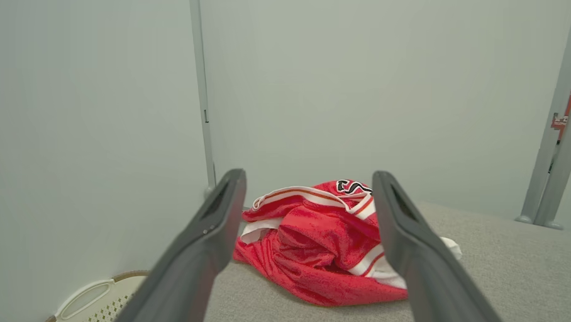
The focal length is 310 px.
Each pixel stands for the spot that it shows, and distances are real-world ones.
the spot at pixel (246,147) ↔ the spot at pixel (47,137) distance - 58.5 centimeters
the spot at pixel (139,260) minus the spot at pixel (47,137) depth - 21.6 centimeters
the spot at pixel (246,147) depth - 106.0 centimeters
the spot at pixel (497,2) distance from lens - 64.1 centimeters
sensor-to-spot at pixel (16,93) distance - 50.1 centimeters
